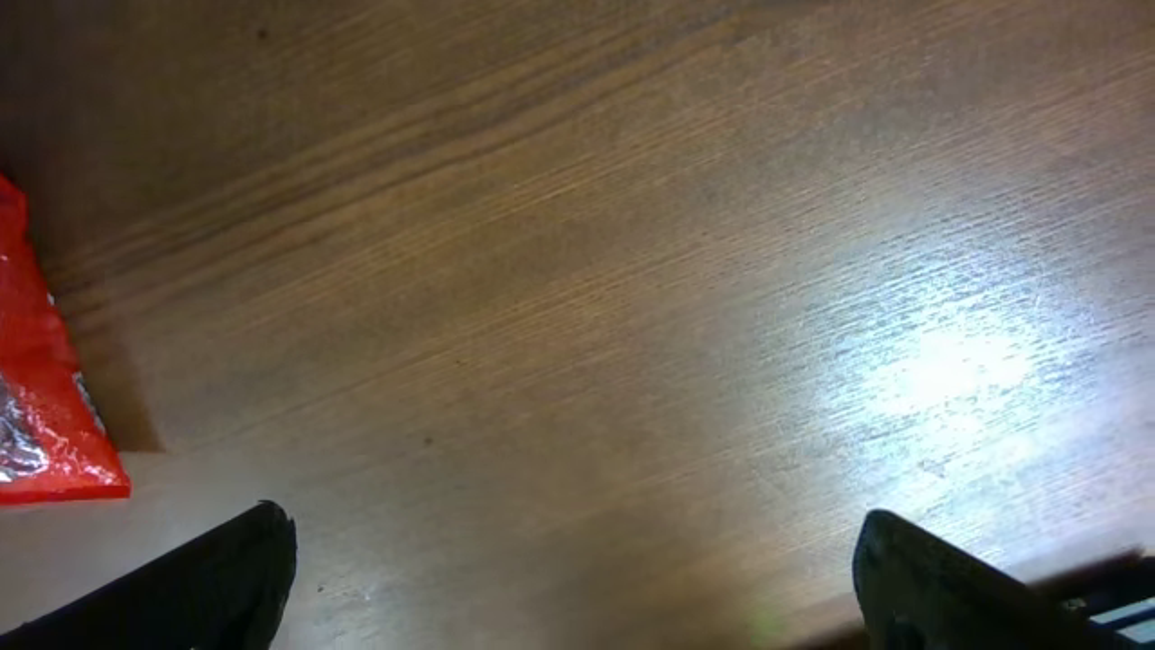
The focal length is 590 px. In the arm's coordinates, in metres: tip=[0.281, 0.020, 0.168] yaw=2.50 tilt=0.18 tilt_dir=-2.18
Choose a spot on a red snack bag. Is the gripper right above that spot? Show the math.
Red snack bag: pixel (58, 454)
Spot straight below the gripper: (577, 305)
Gap right in the picture ≈ -0.236 m
Gap up in the picture ≈ -0.067 m
Picture right, in the arm's axes = (cos(yaw), sin(yaw)) = (cos(2.50), sin(2.50)) = (-0.801, 0.598)
Picture up, in the arm's axes = (-sin(yaw), cos(yaw)) = (-0.598, -0.801)
Move = gap right * picture right + gap up * picture up = -0.236 * (-0.801, 0.598) + (-0.067) * (-0.598, -0.801) = (0.229, -0.087) m
Target = tip + move = (0.281, 0.020) + (0.229, -0.087) = (0.510, -0.067) m
Distance to move = sqrt(0.229^2 + (-0.087)^2) = 0.245 m
Lined up (within 0.02 m)? 0.245 >= 0.02, so no
